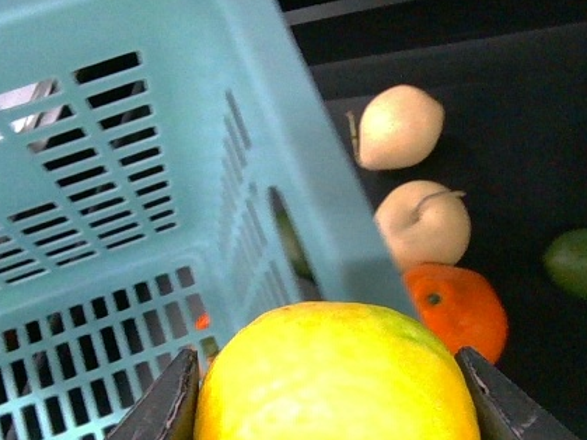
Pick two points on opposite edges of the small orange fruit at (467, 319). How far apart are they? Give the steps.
Physical span ≈ 8.9 cm
Edge pixels: (432, 264), (495, 363)
Apparent span = √((495 - 432)² + (363 - 264)²) = 117 px
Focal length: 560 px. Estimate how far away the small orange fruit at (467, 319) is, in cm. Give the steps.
Depth = focal length × physical span / apparent span = 560 × 8.9 / 117 = 42.6 cm
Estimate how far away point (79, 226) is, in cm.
29.4
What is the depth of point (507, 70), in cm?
58.4
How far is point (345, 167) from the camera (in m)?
0.160
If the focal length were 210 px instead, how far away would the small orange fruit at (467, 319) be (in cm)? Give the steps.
Depth = focal length × physical span / apparent span = 210 × 8.9 / 117 = 16.0 cm
